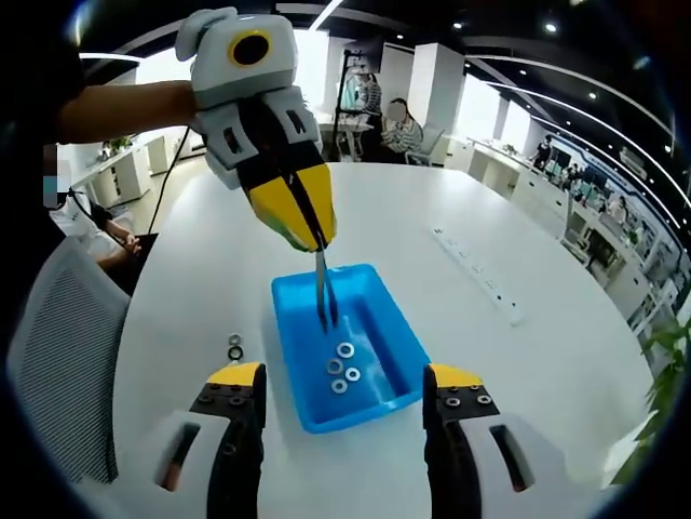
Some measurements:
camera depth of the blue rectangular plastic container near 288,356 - 7 in.
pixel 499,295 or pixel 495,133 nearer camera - Pixel 499,295.
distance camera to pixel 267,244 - 15 in.
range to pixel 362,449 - 6 in.
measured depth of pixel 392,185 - 26 in.
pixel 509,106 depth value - 133 in.
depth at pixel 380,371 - 9 in.
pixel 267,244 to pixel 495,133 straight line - 228 in.
